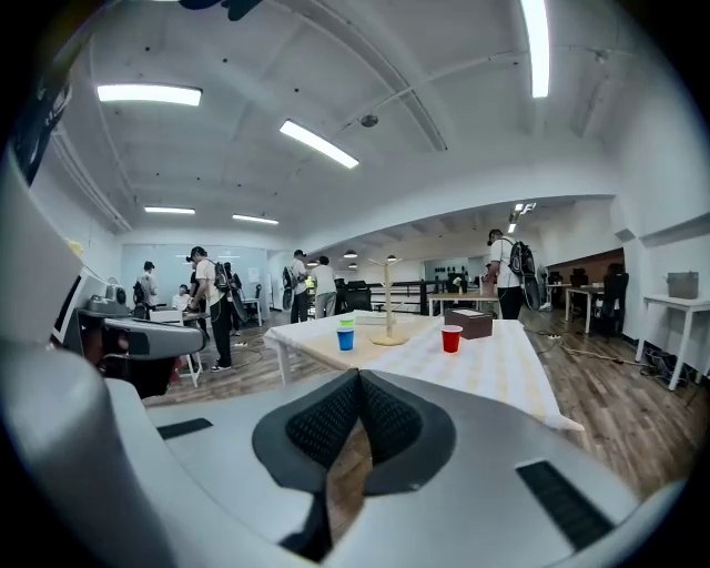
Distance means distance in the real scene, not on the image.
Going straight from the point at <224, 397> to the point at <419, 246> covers 20.2 feet.
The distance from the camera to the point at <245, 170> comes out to 10.5 feet.
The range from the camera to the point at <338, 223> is 15.2 feet.
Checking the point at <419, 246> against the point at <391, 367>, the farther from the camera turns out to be the point at <419, 246>.
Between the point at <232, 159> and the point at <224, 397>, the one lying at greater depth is the point at <232, 159>.
